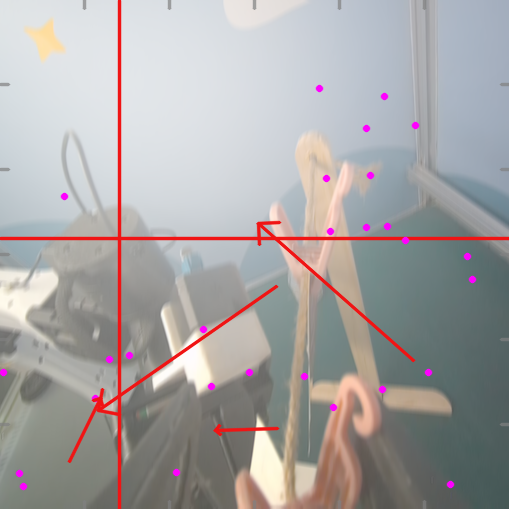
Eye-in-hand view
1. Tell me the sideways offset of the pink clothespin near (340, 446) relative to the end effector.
right by 1.9 cm
